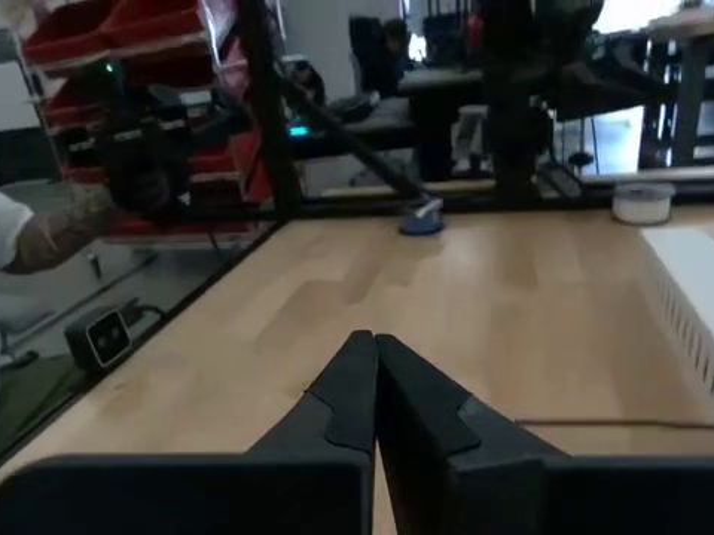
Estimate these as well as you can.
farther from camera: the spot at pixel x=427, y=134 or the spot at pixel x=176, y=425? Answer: The spot at pixel x=427, y=134.
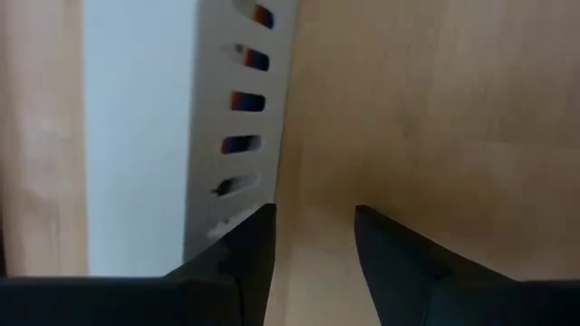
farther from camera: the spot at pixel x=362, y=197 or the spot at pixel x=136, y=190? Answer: The spot at pixel x=362, y=197.
